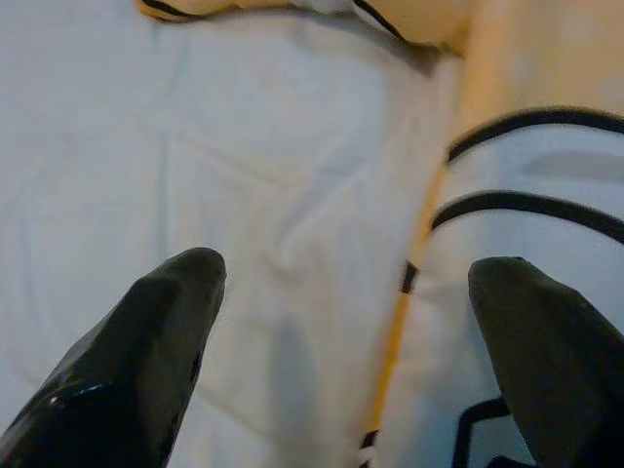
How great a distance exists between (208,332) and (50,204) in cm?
13.4

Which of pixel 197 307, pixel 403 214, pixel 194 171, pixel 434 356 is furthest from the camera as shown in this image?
pixel 194 171

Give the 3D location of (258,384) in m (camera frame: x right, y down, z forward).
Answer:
(-0.019, 0.053, 0.138)

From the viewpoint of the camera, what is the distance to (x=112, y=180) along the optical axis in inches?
7.28

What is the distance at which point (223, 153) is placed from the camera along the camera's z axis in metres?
0.185

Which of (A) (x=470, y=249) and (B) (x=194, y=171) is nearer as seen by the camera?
(A) (x=470, y=249)

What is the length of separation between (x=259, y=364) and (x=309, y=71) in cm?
14.6

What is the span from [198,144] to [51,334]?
0.101 m

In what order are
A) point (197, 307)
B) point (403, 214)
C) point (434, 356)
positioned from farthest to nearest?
point (403, 214) > point (434, 356) > point (197, 307)

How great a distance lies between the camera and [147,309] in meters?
0.068

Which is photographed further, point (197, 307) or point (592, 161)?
point (592, 161)

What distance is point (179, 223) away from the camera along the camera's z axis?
0.553 feet

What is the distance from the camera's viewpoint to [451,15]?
0.149m

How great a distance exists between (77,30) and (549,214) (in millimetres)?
300

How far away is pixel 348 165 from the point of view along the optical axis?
0.563ft

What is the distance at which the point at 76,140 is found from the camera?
0.203m

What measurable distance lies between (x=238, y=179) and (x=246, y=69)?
7.5 centimetres

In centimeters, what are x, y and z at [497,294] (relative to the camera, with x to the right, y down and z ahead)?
(4.2, 1.4, 9.0)

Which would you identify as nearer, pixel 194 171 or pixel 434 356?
pixel 434 356

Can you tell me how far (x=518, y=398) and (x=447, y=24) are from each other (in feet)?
0.456

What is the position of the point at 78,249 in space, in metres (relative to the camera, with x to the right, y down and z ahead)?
(-0.100, 0.006, 0.166)

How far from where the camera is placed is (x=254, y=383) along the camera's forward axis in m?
0.138

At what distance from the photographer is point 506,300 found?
0.086m
